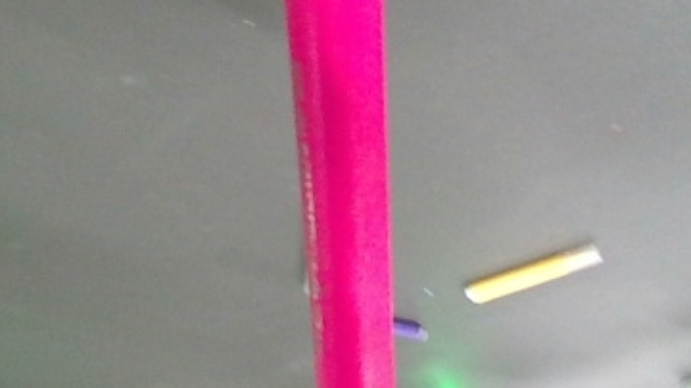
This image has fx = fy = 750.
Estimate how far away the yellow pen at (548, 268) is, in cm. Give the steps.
True size ≈ 13.1 cm
Edges: (468, 296), (598, 251)
Apparent size = √((598 − 468)² + (296 − 251)²) = 138 px
Depth = focal length × true size ÷ apparent size = 750 × 13.1 ÷ 138 = 71.2 cm
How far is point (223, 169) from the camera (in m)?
0.45
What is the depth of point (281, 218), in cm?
52.1
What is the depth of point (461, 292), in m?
0.72
